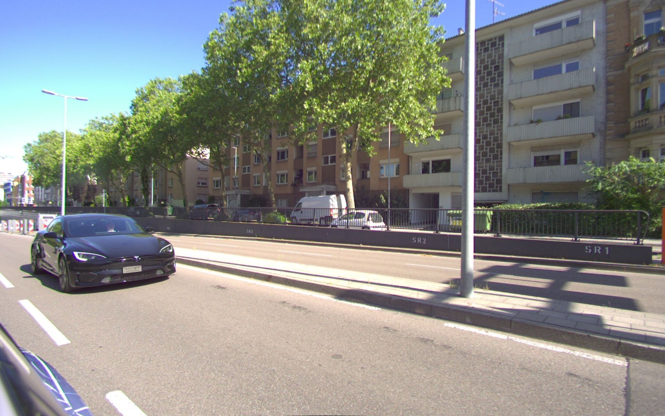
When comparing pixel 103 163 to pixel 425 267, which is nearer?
pixel 425 267

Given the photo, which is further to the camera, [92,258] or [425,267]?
[425,267]

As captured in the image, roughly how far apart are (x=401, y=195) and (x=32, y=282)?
26.2m

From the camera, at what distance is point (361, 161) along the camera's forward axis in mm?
33101

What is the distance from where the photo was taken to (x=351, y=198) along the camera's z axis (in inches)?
1083

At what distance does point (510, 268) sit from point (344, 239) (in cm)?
837

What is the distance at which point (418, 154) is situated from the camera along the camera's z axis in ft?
92.1

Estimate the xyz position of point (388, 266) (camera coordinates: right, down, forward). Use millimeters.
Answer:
(1784, 1698, 10154)

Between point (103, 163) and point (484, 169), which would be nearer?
point (484, 169)

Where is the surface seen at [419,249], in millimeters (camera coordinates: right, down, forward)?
(3883, 1755, 14534)

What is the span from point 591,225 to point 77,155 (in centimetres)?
6551

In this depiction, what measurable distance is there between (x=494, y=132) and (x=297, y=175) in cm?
2170

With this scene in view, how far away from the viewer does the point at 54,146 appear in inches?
2943

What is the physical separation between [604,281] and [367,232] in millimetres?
9506

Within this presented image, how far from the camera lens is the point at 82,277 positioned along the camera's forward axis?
6934 millimetres

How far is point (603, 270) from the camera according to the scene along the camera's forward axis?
399 inches

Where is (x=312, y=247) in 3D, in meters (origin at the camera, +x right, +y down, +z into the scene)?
(-0.79, 2.06, 17.97)

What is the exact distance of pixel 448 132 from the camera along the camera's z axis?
1081 inches

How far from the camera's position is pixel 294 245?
743 inches

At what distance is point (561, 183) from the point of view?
21412mm

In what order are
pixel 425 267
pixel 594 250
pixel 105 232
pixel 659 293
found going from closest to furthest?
pixel 659 293 < pixel 105 232 < pixel 425 267 < pixel 594 250

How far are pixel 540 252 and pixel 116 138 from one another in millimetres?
46417

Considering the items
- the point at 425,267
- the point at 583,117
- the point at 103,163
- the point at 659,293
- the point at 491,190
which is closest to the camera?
the point at 659,293
